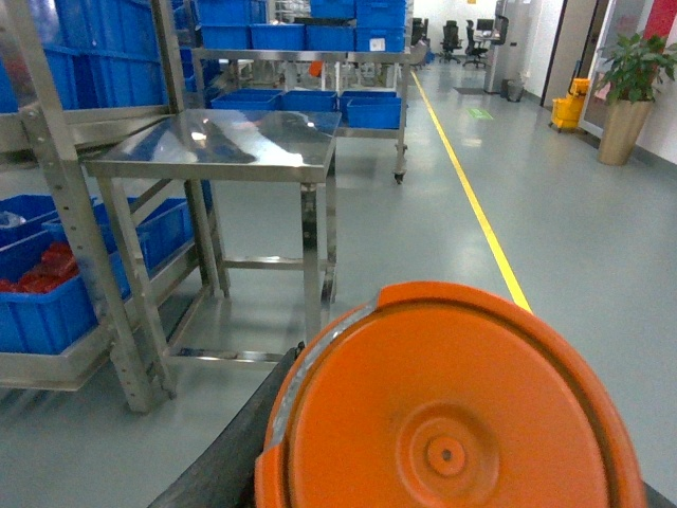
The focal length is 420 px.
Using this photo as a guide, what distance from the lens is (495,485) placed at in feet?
0.234

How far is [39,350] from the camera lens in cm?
102.7

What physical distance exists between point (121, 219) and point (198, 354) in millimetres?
462

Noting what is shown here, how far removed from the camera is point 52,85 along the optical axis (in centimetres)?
84.2

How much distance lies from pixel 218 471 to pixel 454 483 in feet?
0.132

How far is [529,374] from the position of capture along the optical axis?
0.234 ft

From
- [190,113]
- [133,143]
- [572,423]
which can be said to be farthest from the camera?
[190,113]

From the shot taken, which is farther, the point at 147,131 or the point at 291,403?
the point at 147,131

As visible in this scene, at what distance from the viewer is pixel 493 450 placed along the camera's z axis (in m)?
0.073

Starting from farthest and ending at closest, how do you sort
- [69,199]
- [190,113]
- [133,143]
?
[190,113], [133,143], [69,199]

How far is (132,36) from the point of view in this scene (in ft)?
4.154

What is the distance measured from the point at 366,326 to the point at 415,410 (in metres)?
0.018

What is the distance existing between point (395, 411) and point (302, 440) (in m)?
0.018

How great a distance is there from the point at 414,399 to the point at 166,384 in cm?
142.0

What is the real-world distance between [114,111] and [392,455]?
132.4 cm

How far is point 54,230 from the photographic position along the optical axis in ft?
4.589

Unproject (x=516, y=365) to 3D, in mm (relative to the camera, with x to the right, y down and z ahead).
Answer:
(29, 17, 72)

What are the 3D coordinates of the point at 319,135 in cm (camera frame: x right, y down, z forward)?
(-6.9, -35.7, 118.0)

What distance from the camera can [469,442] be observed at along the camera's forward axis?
75 mm

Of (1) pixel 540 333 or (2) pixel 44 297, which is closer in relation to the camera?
(1) pixel 540 333

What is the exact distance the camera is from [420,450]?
0.076m

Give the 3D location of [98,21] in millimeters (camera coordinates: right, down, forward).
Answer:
(-655, -649, 1125)

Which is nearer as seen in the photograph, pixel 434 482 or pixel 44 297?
pixel 434 482
